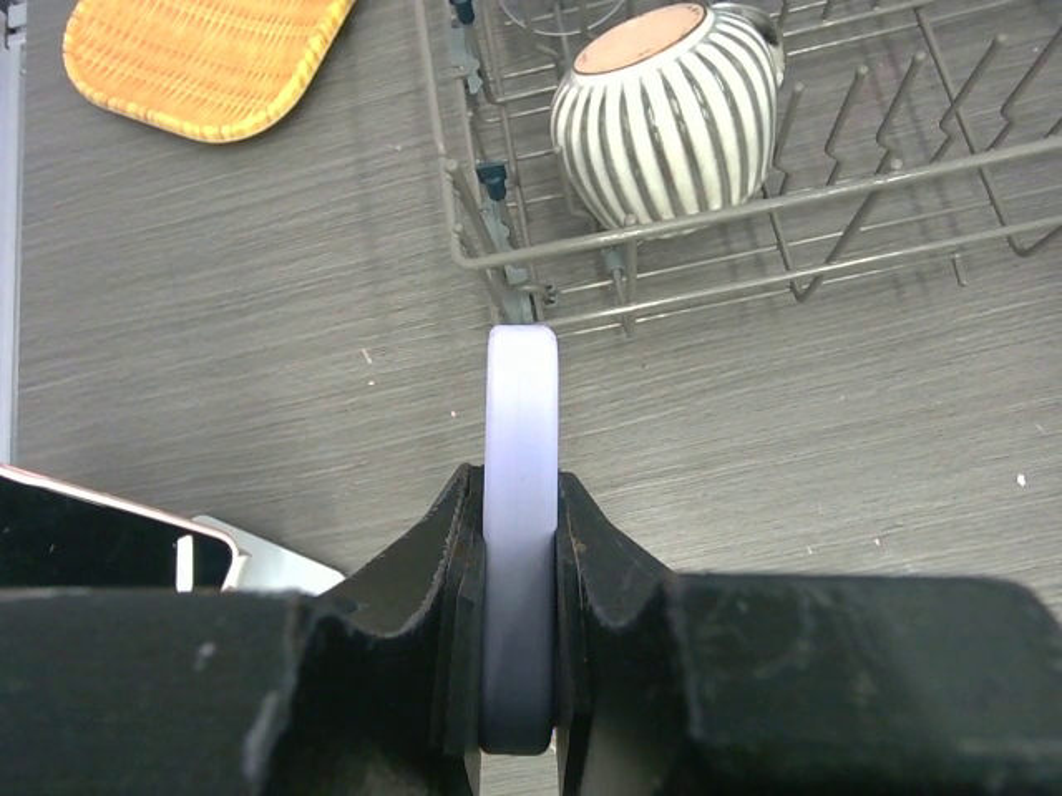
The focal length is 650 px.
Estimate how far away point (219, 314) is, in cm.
41.8
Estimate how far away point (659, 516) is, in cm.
35.2
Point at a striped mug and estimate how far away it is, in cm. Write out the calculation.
Location: (666, 106)
Opposite edges: (551, 135), (777, 90)
Apparent size = √((777 − 551)² + (135 − 90)²) = 230 px
Real size ≈ 9.7 cm
Distance = focal length × real size / apparent size = 650 × 9.7 / 230 = 27.4 cm
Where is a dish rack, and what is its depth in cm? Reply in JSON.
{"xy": [916, 131], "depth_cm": 38.1}
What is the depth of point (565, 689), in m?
0.086
